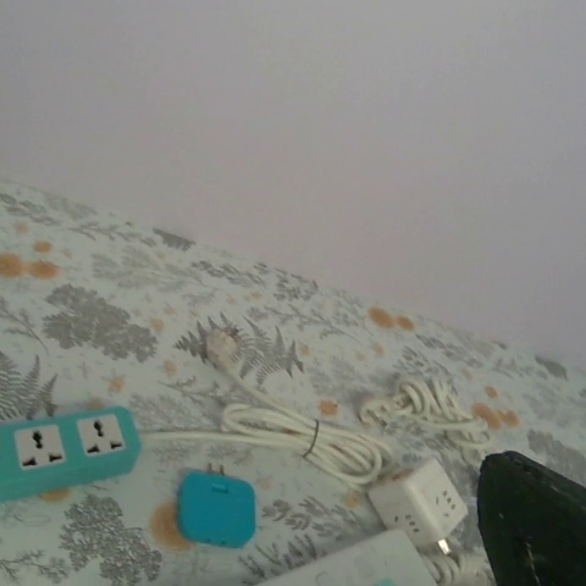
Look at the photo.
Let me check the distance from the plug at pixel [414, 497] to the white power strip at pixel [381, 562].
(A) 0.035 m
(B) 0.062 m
(B) 0.062 m
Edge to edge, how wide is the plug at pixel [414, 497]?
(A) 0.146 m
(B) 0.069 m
(B) 0.069 m
